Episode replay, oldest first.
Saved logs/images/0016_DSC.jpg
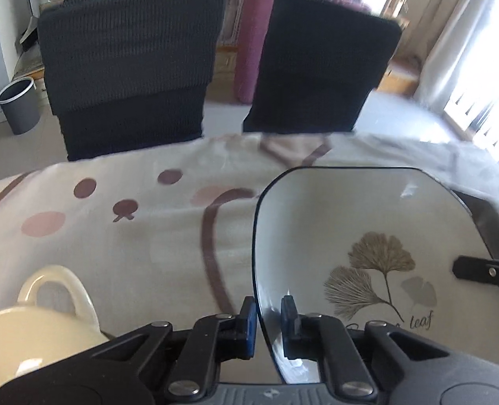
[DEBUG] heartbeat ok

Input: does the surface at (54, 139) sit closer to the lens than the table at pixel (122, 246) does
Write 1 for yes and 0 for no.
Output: 0
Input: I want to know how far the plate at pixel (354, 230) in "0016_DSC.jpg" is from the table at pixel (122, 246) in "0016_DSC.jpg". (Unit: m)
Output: 0.183 m
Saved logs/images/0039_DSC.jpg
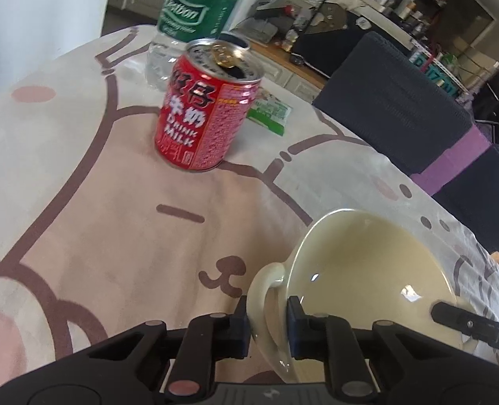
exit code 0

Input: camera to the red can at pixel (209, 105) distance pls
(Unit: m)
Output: 0.185 m
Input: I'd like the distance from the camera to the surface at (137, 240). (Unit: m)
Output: 0.183 m
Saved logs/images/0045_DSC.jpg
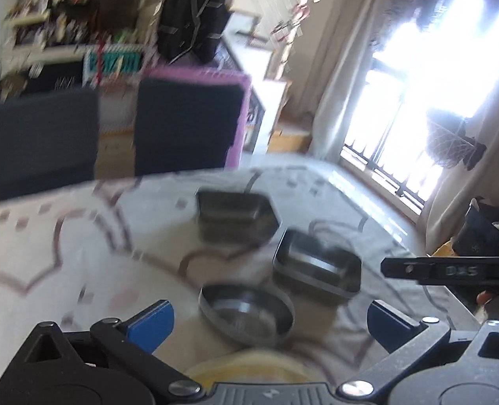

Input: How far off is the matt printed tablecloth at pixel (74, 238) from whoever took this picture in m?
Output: 0.392 m
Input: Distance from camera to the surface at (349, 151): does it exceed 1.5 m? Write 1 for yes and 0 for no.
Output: 1
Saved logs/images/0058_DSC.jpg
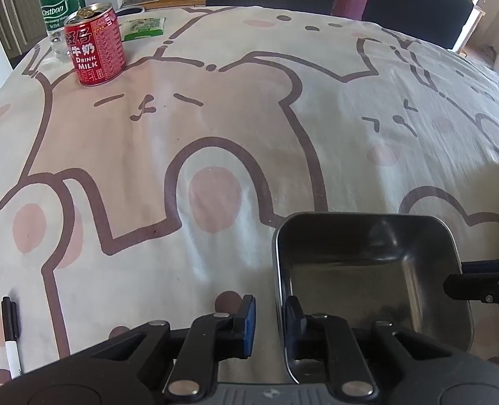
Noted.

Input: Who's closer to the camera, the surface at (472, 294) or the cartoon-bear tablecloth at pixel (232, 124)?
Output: the surface at (472, 294)
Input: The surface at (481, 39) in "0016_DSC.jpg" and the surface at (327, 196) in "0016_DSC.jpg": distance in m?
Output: 2.898 m
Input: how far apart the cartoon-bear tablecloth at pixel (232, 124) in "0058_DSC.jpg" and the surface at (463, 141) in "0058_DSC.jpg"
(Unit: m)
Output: 0.300 m
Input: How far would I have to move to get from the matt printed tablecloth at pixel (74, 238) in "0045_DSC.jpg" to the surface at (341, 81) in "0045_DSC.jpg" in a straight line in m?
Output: 2.758 m
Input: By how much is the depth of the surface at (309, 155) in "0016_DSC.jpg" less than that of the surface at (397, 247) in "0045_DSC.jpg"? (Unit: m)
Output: 0.244 m
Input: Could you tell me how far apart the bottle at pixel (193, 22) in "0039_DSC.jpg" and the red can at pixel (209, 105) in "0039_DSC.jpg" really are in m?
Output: 0.103 m
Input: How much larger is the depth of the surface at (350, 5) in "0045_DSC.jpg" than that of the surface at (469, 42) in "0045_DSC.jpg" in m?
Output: 0.850 m
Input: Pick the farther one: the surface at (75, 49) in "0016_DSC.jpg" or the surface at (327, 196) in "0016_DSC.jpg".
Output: the surface at (75, 49) in "0016_DSC.jpg"
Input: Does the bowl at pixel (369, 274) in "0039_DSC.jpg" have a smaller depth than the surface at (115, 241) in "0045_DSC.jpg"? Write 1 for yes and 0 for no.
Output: 1
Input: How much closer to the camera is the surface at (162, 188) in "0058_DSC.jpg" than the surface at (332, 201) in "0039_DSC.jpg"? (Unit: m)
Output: 0.052 m
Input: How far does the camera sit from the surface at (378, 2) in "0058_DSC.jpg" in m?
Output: 0.753 m
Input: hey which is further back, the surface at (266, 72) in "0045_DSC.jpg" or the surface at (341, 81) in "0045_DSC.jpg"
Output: the surface at (341, 81) in "0045_DSC.jpg"
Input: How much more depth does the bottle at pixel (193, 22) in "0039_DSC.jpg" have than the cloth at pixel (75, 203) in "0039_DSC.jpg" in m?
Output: 0.041 m
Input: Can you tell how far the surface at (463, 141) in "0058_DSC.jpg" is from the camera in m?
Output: 0.308 m
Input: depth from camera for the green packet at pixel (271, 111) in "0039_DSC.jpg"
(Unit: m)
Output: 0.329 m
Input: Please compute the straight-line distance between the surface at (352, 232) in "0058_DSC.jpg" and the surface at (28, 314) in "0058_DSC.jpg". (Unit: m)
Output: 0.250 m
